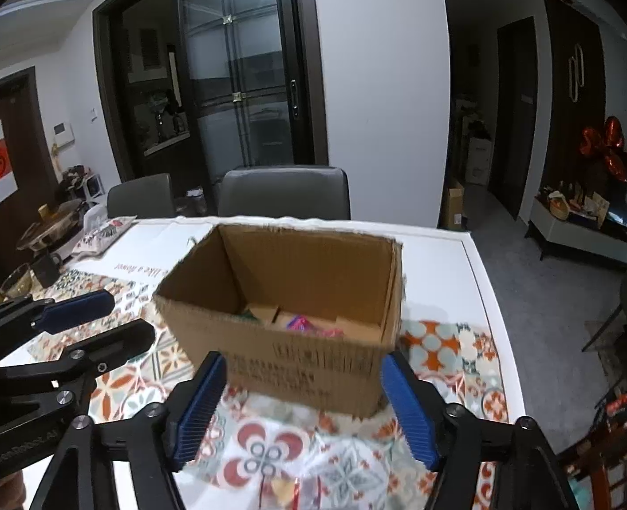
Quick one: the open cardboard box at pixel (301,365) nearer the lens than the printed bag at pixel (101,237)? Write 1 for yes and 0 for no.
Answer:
1
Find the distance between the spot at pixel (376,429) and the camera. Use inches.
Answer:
10.0 inches.
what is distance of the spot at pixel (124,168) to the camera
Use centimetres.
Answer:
162.8 centimetres.
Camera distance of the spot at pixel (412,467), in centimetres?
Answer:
21.2 centimetres.
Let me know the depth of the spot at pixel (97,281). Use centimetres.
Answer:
53.2 centimetres.
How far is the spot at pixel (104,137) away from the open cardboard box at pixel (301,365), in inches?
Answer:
86.8 inches.
